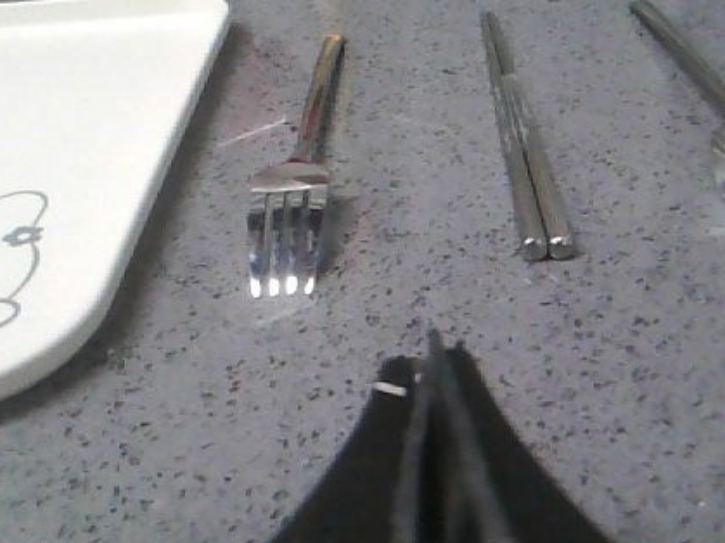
Which way should the camera turn, left or right, for the smooth cream tray seen at (23,89) to still be visible after whatever is at the centre of the current view has left the frame?
=> Left
To reach the four-tined fork seen at (298,177) starting at the paired straight chopsticks seen at (521,146), which would be the wrong way to move in the image, right or left?
=> Right
Would rotating the camera to the left push the paired straight chopsticks seen at (521,146) further from the centre of view?
=> Yes
